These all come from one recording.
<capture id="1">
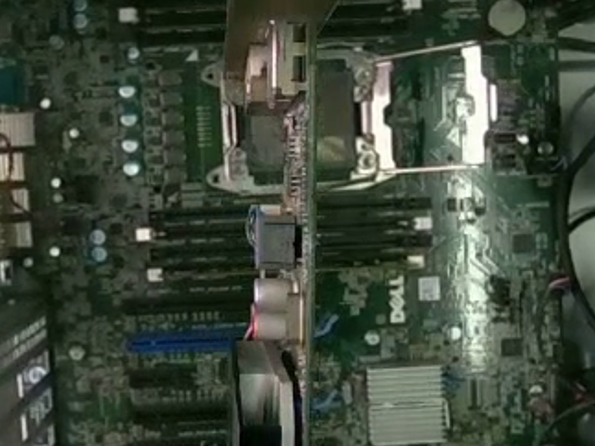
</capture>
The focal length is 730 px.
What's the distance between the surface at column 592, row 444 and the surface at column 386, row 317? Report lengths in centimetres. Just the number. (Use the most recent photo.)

13.8

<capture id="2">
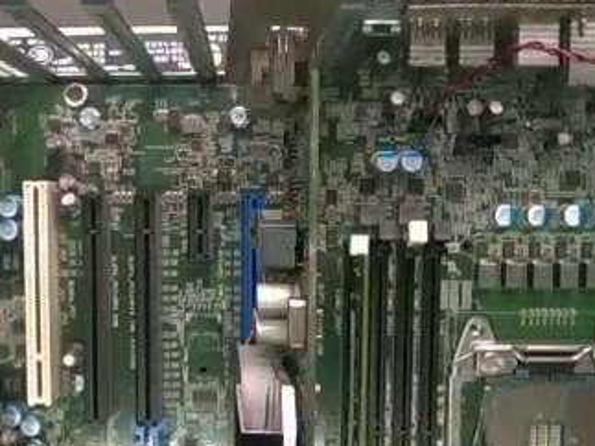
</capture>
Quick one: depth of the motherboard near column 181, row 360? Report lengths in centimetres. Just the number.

28.3

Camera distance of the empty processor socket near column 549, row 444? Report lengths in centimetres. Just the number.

29.2

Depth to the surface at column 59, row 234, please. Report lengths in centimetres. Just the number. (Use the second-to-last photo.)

38.9

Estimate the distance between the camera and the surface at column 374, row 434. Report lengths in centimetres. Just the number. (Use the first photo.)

40.7

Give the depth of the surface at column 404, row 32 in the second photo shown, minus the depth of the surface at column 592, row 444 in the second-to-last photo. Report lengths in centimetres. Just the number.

-14.4

